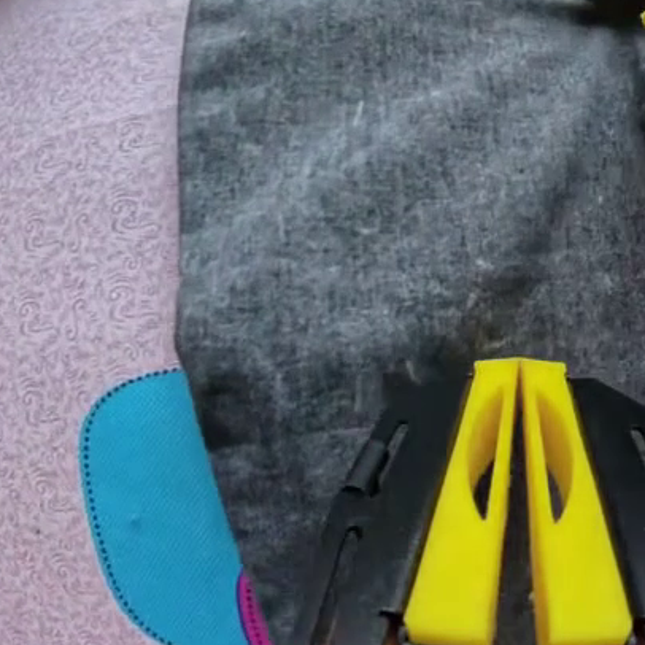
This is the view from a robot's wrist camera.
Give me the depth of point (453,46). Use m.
0.195 meters
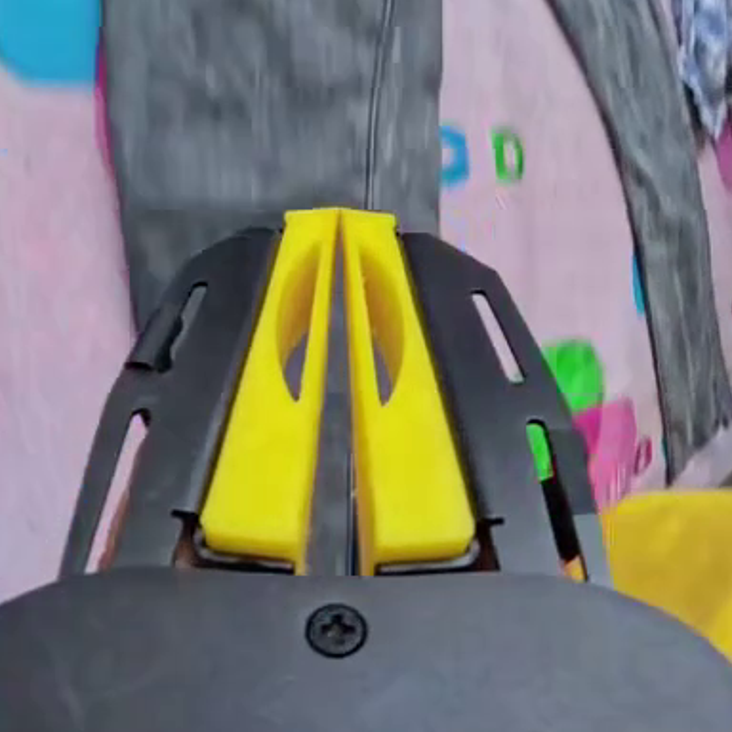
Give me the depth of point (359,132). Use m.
0.283 meters
